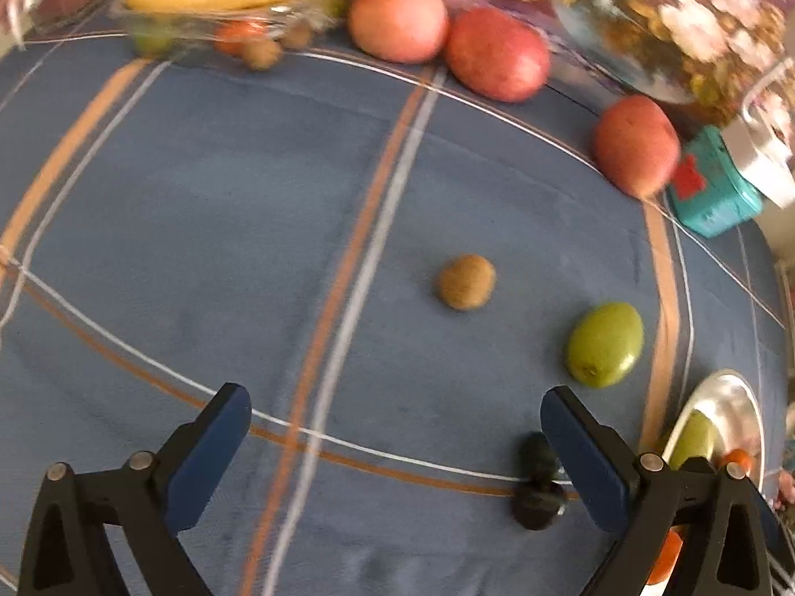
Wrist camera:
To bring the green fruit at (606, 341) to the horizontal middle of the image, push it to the left.
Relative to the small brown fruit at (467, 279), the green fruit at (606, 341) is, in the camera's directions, 6.9 centimetres to the right, 2.9 centimetres down and 0.7 centimetres back.
